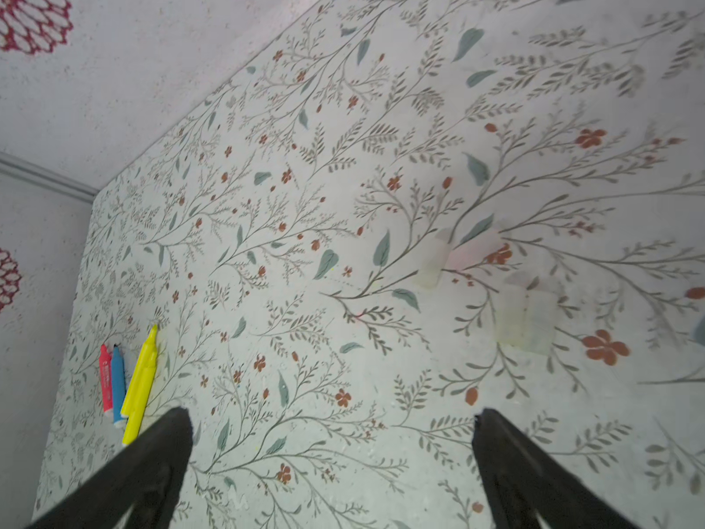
**Question:** Need depth of the spot at pixel (x=602, y=81) from the camera. Answer in centimetres.
**Answer:** About 20.8 centimetres

**Question:** Need depth of the spot at pixel (x=469, y=486) from the camera. Answer in centimetres.
**Answer:** About 19.8 centimetres

**Question:** Need depth of the spot at pixel (x=334, y=279) from the camera. Answer in centimetres.
**Answer:** About 28.3 centimetres

**Question:** Need depth of the spot at pixel (x=676, y=308) from the camera. Answer in centimetres.
**Answer:** About 17.0 centimetres

**Question:** Need depth of the spot at pixel (x=136, y=261) from the camera. Answer in centimetres.
**Answer:** About 49.7 centimetres

**Question:** Need depth of the spot at pixel (x=309, y=348) from the camera. Answer in centimetres.
**Answer:** About 28.0 centimetres

